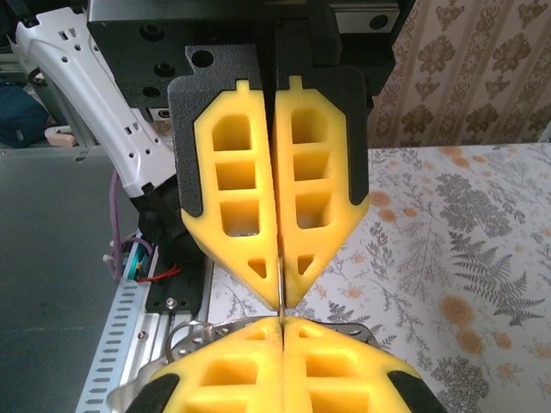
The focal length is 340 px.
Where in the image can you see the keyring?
(183, 334)

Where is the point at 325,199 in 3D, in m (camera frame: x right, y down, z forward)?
(0.014, -0.002, 0.097)

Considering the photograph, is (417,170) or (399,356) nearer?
(399,356)

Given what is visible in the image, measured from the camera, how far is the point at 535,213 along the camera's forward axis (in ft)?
1.787

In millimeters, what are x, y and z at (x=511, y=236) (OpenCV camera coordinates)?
(360, 46, 513)

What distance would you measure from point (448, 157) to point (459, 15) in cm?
24.9

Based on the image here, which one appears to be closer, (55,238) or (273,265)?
(273,265)

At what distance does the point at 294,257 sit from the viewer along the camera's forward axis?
9.4 cm

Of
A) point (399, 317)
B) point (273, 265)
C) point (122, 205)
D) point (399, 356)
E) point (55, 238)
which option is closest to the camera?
point (273, 265)

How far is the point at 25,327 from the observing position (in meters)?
0.427

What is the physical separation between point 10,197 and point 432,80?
2.703 feet

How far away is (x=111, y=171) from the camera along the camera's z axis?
644 millimetres

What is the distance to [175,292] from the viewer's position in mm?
449

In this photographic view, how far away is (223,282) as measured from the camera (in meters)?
0.466

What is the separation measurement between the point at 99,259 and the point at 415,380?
1.739 feet

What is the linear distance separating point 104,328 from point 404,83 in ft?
2.173

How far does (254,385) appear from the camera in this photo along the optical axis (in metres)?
0.061

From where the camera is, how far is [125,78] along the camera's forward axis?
11.2 cm
